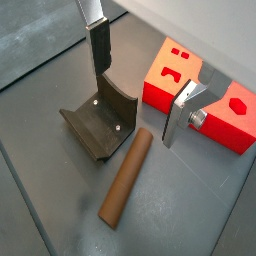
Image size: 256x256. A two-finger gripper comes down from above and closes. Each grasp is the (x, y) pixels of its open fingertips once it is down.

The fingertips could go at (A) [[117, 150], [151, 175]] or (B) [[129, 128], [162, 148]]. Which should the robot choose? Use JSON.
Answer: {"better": "A", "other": "off_balance"}

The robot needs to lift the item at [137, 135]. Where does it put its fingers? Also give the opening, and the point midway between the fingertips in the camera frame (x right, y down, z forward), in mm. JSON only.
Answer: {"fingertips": [[115, 165], [141, 183]], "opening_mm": 55, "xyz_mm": [6, 65, 293]}

